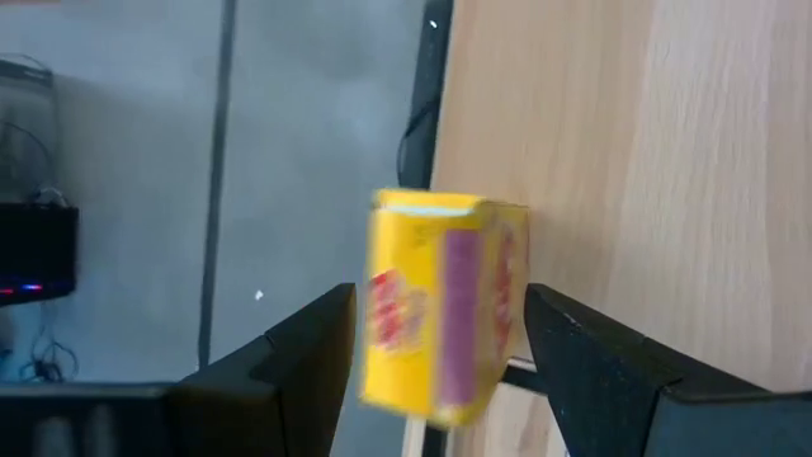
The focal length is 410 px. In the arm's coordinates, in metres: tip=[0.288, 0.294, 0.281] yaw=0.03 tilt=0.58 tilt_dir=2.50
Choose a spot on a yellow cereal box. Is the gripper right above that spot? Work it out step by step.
Yellow cereal box: pixel (447, 267)
Going straight down, the gripper lands at: (466, 295)
Error right in the picture ≈ -0.004 m
Error up in the picture ≈ 0.009 m
Picture right, in the arm's axes = (cos(yaw), sin(yaw)) = (cos(0.03), sin(0.03)) = (1.000, 0.030)
Picture up, in the arm's axes = (-sin(yaw), cos(yaw)) = (-0.030, 1.000)
Move = error right × picture right + error up × picture up = -0.004 × (1.000, 0.030) + 0.009 × (-0.030, 1.000) = (-0.004, 0.009) m
New position = tip + move = (0.288, 0.294) + (-0.004, 0.009) = (0.284, 0.303) m
Length of the move = √((-0.004)² + 0.009²) = 0.010 m
Lined up (within 0.02 m)? 0.010 < 0.02, so yes
